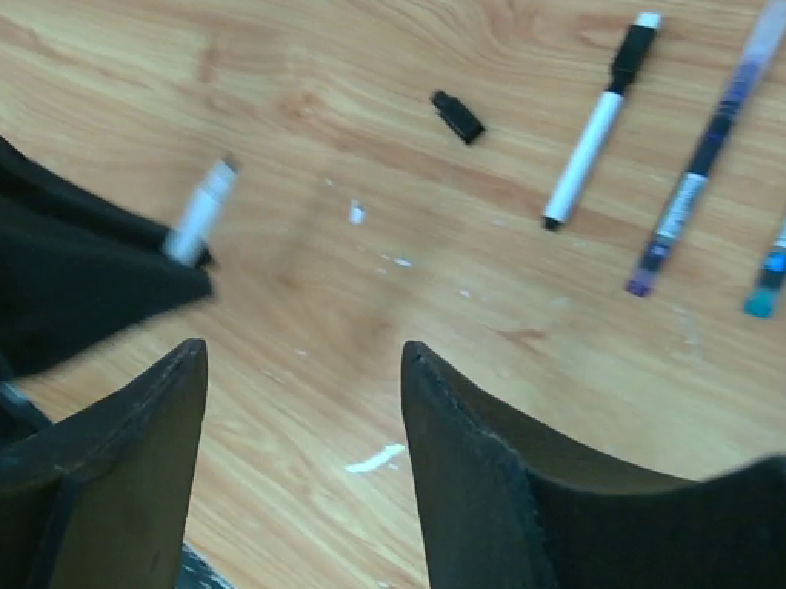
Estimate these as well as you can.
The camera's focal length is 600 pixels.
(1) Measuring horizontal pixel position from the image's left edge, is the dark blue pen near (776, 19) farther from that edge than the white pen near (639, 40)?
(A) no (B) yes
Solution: B
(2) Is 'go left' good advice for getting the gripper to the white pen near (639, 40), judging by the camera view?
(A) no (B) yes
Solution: A
